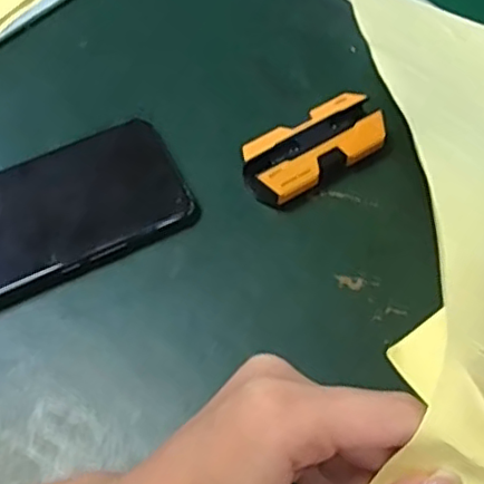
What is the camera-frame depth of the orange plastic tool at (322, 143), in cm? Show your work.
Opposite edges: (248, 184), (382, 111)
Actual size across the view ≈ 8.2 cm
Size in pixels = √((382 - 248)² + (184 - 111)²) = 153 px
Focal length ≈ 670 px
Depth = focal length · actual size / size in pixels = 670 · 8.2 / 153 = 35.9 cm
